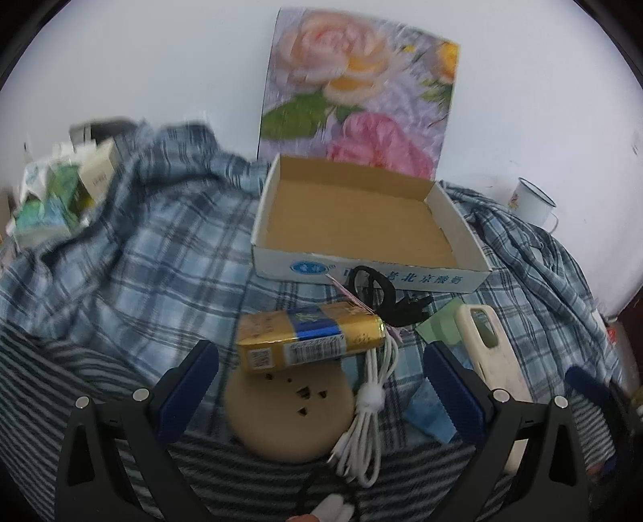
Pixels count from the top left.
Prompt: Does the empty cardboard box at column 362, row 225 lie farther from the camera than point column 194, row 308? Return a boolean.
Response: true

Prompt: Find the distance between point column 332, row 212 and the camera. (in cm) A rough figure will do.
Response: 30 centimeters

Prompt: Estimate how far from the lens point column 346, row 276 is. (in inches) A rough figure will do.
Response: 8 inches

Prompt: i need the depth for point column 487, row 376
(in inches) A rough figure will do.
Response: 5 inches

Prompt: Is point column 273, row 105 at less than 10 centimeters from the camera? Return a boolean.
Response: false

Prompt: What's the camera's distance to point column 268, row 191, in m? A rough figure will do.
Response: 0.24 meters

